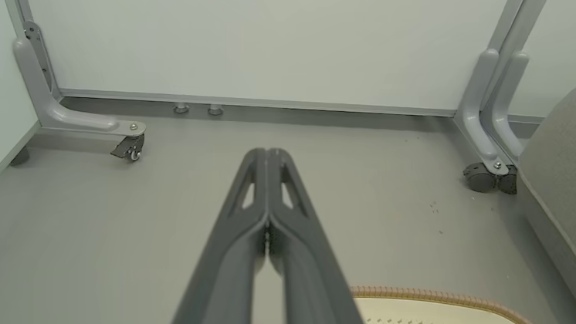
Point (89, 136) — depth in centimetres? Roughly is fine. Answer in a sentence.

Looking through the camera, point (89, 136) is about 84 cm away.

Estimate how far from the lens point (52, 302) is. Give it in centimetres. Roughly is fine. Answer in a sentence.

Relative to the camera, point (52, 302) sits at a depth of 57 cm.

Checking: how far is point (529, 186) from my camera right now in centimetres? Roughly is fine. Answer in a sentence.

In this image, the depth of point (529, 186) is roughly 72 cm.

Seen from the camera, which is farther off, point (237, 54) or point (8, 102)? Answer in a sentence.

Of point (237, 54) and point (8, 102), the camera is farther from point (237, 54).

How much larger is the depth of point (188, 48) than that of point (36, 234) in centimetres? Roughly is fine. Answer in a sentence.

Taking point (36, 234) as the reference, point (188, 48) is farther away by 18 cm.

